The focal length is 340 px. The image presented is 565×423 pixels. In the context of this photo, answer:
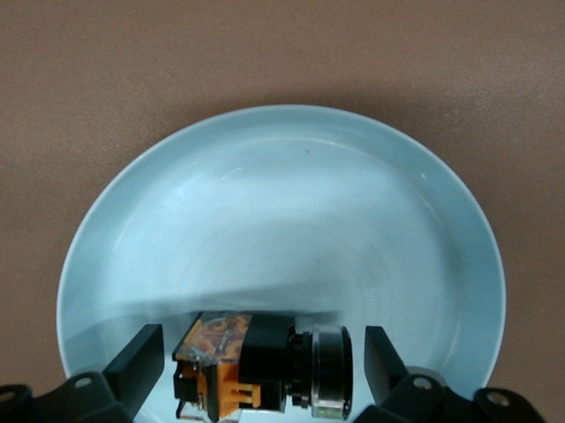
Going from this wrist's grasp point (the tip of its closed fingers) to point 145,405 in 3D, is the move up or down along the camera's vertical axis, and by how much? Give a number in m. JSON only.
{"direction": "down", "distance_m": 0.027}

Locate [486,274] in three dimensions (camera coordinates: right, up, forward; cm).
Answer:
(8.5, -2.5, 14.4)

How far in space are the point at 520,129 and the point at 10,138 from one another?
214 millimetres

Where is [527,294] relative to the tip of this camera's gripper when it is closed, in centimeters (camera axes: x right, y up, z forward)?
(12.9, 2.3, 0.2)

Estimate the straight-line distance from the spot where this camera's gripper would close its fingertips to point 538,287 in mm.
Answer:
137

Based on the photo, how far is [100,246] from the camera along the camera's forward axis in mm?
135

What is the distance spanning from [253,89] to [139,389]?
0.125 m

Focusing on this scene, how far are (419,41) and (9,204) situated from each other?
183 mm

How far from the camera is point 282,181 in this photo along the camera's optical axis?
0.142 m

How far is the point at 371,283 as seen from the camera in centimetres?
15.4

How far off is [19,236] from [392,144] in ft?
0.525

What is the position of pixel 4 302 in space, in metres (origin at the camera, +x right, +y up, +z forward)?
(-0.125, -0.039, 0.151)

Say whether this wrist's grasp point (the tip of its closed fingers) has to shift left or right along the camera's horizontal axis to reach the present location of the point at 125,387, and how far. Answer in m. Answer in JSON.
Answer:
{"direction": "left", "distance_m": 0.045}

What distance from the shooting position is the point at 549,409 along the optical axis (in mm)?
182

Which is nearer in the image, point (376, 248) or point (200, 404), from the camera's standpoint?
point (200, 404)

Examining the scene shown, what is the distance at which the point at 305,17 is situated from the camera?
0.134 metres

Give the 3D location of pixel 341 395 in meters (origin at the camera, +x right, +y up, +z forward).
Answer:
(0.020, -0.065, 0.124)

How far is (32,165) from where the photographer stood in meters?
0.140

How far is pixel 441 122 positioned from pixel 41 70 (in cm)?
16.3

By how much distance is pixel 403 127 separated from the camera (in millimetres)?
145

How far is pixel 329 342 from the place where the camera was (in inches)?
5.18

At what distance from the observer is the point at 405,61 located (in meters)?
0.140

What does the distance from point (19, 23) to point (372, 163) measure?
145 millimetres
